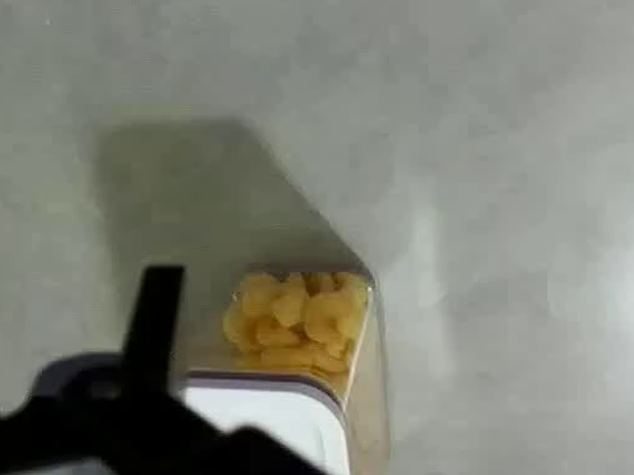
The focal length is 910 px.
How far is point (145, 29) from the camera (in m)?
0.54
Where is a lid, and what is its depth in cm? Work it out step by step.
Pixel: (281, 410)
Endpoints: (201, 377), (348, 444)
Size in pixels = √((348 − 201)² + (444 − 377)²) = 162 px
True size ≈ 7.4 cm
Distance = focal length × true size ÷ size in pixels = 910 × 7.4 ÷ 162 = 41.6 cm
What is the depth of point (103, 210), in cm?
58.7
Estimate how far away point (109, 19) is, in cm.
54.3
